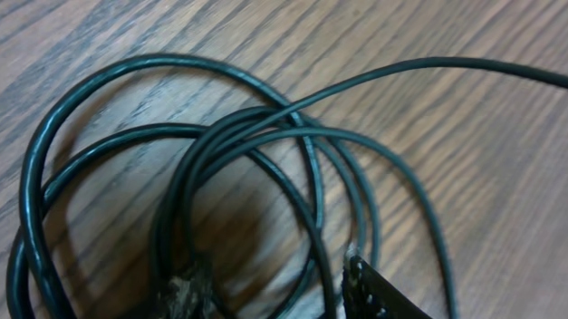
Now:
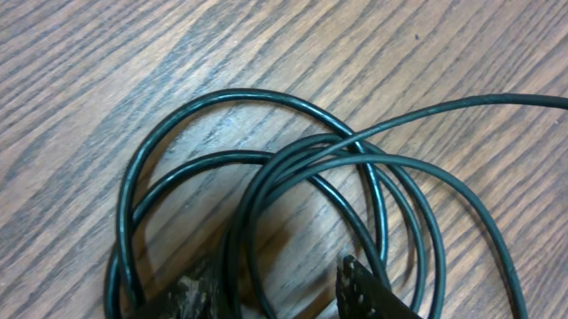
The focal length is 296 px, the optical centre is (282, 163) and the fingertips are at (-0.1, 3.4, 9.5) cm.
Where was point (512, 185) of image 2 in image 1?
[442, 158]
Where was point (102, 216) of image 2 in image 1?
[11, 197]
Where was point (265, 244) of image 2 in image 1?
[202, 221]
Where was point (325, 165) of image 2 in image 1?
[264, 138]
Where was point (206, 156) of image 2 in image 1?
[133, 129]
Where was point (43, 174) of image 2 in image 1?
out of view
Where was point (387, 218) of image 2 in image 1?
[325, 194]
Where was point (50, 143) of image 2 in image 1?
out of view
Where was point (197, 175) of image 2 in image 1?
[125, 150]
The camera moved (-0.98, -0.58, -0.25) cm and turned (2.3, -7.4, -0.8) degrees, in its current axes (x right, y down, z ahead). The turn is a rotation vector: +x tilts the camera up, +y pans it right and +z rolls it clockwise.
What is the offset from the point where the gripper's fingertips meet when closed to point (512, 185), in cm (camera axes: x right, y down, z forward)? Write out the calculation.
In image 1: (442, 158)
Lens distortion: small, but the parallax is too slight for a reliable depth
Depth ≈ 14.1 cm
Right of the camera ≈ 11.1 cm
Down from the camera ≈ 1.0 cm
Offset = (right, down, depth) − fingertips = (11.1, 1.0, 14.1) − (-0.1, 3.4, 9.5) = (11.2, -2.4, 4.6) cm
If I closed now, would that point be between the fingertips? no
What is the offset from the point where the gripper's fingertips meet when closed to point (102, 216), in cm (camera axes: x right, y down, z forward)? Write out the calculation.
In image 1: (11, 197)
Lens distortion: small
With the camera's turn undone = (11, 197) rotated by (-2.3, 7.4, 0.8) degrees = (73, 202)
Parallax in x = 73 − 102 = -29 px
Pixels from centre = 73 − 282 = -209 px
Depth = (focal length × move right − pixels from centre × move ahead) / parallax = (296 × (-0.98) − (-209) × (-0.25)) / (-29) = (-290.08 − 52.25) / (-29) = -342.33 / (-29) = 11.8 cm
Right of the camera = (x − centre x) × depth / focal length = (102 − 282) × 11.8 / 296 = -7.2 cm
Down from the camera = (y − centre y) × depth / focal length = (216 − 163) × 11.8 / 296 = 2.1 cm
Offset = (right, down, depth) − fingertips = (-7.2, 2.1, 11.8) − (-0.1, 3.4, 9.5) = (-7.1, -1.3, 2.3) cm
If I closed now, would that point be between the fingertips? no
